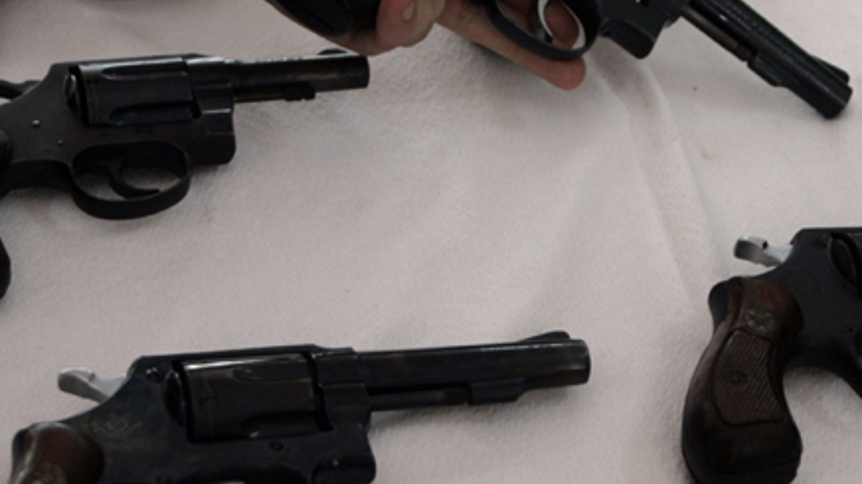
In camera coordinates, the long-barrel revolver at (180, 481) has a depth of 0.588 m.
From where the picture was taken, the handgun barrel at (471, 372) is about 0.633 m away.
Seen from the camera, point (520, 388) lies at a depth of 0.638 m.
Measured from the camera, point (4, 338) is 0.644 m away.
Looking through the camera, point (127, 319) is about 0.657 m away.
